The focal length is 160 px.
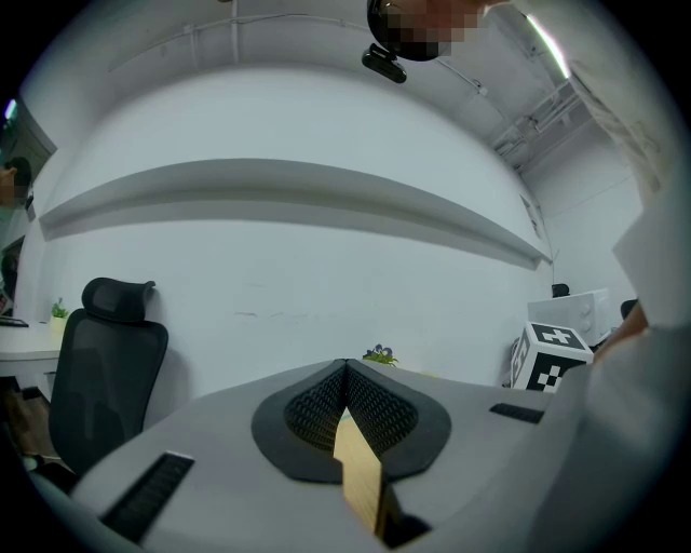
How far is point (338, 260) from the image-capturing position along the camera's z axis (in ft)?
2.013

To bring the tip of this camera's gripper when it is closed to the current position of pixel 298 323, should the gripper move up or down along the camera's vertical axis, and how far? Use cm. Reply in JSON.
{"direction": "down", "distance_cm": 10.2}

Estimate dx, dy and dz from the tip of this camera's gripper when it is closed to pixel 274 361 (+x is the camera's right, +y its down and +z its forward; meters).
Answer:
(-0.244, 0.224, 0.371)

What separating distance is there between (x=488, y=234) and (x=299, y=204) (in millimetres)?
1271

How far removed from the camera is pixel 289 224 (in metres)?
0.595

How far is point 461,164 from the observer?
2.664 feet

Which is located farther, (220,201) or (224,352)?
(220,201)

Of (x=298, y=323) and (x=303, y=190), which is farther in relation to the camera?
(x=303, y=190)

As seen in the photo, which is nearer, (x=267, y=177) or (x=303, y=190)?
(x=267, y=177)

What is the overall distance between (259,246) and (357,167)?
1.521 feet

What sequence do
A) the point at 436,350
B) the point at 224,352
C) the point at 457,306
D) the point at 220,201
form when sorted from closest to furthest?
the point at 224,352
the point at 220,201
the point at 436,350
the point at 457,306

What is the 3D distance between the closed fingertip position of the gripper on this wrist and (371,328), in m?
0.507

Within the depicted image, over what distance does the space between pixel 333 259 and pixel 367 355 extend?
0.357 metres

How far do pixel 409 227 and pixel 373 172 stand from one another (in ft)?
1.078

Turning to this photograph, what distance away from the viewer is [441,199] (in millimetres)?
660

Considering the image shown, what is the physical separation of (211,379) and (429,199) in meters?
1.142

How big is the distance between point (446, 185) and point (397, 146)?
0.308 metres

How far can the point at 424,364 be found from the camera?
0.619 meters

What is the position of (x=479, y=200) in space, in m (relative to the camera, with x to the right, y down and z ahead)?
(0.807, -0.468, 0.766)

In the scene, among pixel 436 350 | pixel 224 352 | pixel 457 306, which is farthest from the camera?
pixel 457 306

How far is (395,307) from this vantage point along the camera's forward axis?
25.03 inches

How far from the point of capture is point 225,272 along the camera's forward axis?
0.497 m

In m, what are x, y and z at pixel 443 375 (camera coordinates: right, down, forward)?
(0.457, 0.461, 0.633)

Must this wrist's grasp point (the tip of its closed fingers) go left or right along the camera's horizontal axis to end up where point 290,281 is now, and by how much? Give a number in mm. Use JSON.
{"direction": "left", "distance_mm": 201}

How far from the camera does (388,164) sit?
1.914 feet

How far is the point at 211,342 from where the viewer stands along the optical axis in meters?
0.436

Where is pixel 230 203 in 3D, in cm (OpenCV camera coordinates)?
(-46.9, -30.2, 54.7)
